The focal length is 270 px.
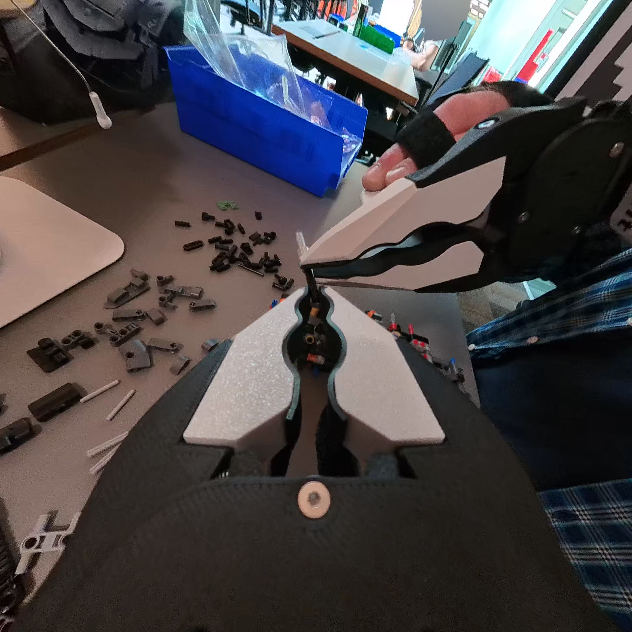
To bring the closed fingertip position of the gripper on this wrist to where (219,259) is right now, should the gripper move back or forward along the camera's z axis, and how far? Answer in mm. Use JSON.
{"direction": "forward", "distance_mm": 153}

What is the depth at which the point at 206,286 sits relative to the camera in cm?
28.2

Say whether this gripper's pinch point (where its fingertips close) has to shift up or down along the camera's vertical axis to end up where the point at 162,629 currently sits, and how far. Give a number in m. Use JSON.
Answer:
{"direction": "down", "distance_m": 0.058}

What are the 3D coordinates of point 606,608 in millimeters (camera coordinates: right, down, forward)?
(191, 191, 174)

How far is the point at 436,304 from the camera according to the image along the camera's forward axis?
39.1 centimetres

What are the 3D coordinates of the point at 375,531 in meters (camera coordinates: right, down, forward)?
(0.010, 0.037, 0.045)

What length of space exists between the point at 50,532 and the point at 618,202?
0.347 metres

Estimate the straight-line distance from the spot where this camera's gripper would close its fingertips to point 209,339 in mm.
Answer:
142

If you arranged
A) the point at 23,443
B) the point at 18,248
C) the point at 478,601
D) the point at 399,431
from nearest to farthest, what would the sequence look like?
the point at 478,601 → the point at 399,431 → the point at 23,443 → the point at 18,248

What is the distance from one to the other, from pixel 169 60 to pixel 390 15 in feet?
16.910

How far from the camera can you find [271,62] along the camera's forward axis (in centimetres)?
41.6

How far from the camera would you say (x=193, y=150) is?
1.402 ft

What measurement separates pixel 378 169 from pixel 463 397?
13.1cm

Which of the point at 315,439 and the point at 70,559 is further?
the point at 315,439

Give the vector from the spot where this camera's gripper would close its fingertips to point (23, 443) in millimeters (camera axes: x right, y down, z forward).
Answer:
(-184, 95, 15)

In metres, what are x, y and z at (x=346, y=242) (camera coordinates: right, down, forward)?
(0.015, -0.037, 0.132)

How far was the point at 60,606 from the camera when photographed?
1.60 inches

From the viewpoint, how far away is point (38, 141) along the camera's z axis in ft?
1.078

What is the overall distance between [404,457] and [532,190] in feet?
0.458

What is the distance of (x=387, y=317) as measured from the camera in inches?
13.42

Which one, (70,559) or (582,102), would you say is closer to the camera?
(70,559)

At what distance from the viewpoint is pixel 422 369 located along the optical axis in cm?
8.2

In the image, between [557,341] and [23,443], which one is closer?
[23,443]

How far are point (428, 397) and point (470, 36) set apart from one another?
20.242 feet

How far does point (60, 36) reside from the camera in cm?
31.9

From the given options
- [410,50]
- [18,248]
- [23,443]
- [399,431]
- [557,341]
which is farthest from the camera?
[410,50]

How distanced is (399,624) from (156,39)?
26.24 inches
